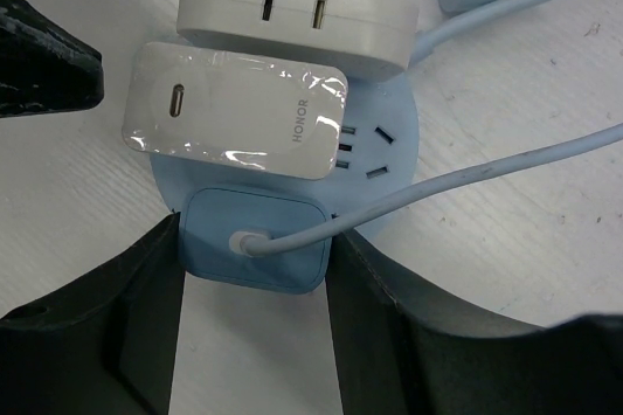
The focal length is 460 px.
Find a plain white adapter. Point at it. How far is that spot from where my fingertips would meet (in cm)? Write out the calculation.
Where the fingertips would meet: pixel (255, 227), depth ≈ 14.9 cm
Plain white adapter: pixel (358, 30), depth ≈ 11.1 cm
Forward = object depth - fingertip depth = 11.1 - 14.9 = -3.8 cm
Right of the fingertips ≈ 2.5 cm
Down from the fingertips ≈ -5.2 cm
Distance = √(forward² + right² + down²) = √((-3.8)² + 2.5² + (-5.2)²) = 6.9 cm
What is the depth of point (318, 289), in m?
0.194
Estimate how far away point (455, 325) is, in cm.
6.4
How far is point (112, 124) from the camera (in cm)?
20.7
